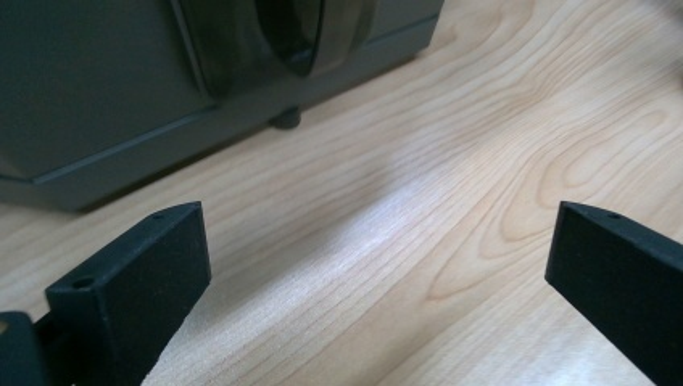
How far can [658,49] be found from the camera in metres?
0.249

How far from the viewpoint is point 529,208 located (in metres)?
0.159

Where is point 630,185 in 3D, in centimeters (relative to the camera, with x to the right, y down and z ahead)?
(14.3, -0.4, 17.2)

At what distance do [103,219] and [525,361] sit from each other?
0.576 ft

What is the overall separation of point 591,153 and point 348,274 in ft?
0.480

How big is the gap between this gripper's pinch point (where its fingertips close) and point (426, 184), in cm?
6.1

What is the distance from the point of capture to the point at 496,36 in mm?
245

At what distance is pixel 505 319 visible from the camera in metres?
0.130

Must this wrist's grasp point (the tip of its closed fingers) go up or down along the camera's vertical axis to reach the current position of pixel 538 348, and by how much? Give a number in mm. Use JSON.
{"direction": "down", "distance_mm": 48}

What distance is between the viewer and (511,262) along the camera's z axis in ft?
0.466

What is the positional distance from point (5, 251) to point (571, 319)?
221 millimetres

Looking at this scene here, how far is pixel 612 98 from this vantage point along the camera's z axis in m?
0.211

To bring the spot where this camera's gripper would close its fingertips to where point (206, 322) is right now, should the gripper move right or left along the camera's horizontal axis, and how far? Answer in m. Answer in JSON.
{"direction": "left", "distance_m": 0.058}

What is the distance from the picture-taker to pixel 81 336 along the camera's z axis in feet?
0.201

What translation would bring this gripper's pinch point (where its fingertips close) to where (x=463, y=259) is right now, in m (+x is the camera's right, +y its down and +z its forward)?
(0.040, 0.020, 0.028)

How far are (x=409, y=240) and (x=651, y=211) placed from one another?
4.72 inches

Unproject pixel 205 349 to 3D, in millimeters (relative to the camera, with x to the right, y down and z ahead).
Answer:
(-47, 54, 121)

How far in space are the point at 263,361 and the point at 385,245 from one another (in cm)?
6.3

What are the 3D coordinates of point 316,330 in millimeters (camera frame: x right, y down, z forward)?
(-9, 49, 126)

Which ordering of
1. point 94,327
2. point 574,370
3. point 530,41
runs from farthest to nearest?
1. point 530,41
2. point 574,370
3. point 94,327

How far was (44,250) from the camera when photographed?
13.9cm

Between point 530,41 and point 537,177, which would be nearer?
point 537,177

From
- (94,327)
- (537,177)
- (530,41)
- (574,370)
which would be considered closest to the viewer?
(94,327)

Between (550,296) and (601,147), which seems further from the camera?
(601,147)

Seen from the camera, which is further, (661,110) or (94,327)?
(661,110)

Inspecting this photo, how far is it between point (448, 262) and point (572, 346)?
0.052m

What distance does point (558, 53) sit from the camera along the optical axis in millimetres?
236
